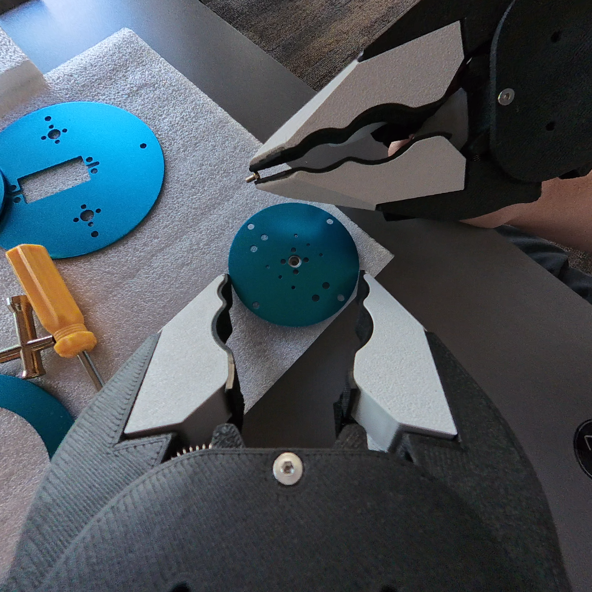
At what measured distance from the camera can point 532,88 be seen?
3.96 inches

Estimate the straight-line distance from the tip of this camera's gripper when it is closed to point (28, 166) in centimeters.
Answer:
19.1

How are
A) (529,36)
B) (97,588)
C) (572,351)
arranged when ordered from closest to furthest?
1. (97,588)
2. (529,36)
3. (572,351)

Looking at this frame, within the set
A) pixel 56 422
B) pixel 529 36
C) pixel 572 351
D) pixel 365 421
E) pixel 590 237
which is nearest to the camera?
pixel 365 421

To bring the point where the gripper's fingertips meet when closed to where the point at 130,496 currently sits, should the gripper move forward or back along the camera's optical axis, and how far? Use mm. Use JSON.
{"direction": "back", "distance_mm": 106}

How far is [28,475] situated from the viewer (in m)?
0.12

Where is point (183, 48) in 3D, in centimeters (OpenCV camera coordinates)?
(-9.2, -20.1, 20.2)

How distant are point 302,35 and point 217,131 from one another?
1.49 metres

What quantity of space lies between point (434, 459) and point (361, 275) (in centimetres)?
9.0

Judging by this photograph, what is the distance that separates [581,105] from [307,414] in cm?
18.6

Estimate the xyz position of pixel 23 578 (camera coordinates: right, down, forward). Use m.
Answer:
(-0.045, 0.046, 0.041)

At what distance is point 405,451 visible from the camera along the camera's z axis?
60 millimetres

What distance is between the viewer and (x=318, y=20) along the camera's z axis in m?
1.20

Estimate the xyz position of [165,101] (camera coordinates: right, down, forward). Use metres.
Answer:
(-0.097, -0.145, 0.185)

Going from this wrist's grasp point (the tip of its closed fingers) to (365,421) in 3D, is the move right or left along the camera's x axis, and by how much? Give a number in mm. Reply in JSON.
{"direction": "right", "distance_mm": 20}

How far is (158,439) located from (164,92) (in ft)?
0.78

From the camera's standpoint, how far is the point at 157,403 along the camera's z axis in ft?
0.22

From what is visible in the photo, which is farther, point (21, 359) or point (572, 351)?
point (572, 351)

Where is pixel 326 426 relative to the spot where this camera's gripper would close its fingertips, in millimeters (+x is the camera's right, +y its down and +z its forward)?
(17, 88, -13)

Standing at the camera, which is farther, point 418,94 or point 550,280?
point 550,280

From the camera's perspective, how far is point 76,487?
0.05 m

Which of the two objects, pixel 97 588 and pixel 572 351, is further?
pixel 572 351

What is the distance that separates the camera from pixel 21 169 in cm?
16.4

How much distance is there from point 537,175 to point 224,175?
17.2 cm

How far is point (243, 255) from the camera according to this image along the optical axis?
0.497ft

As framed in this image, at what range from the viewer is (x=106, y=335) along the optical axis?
0.470 ft

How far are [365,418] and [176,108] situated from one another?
235 millimetres
